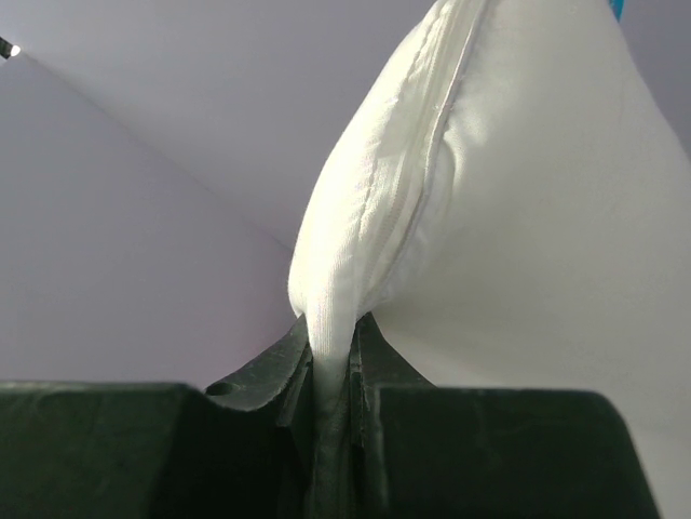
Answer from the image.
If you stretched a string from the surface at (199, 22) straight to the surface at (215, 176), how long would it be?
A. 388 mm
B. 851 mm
A
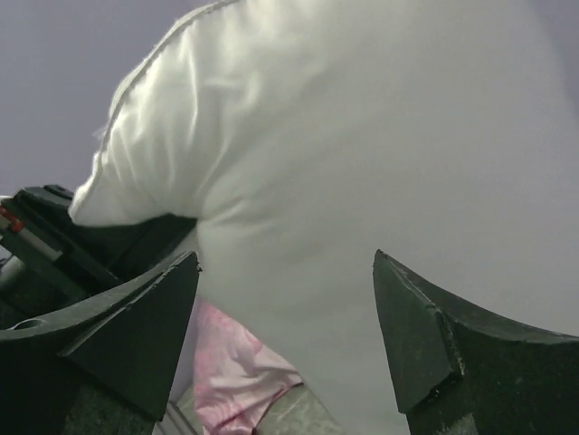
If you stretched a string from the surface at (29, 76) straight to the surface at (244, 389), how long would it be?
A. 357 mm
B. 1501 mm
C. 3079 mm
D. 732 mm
D
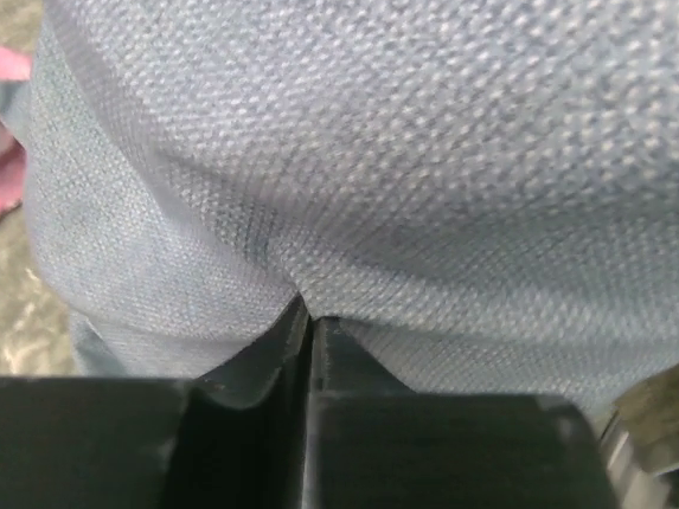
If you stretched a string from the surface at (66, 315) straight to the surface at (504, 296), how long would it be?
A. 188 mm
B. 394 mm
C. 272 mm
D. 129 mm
C
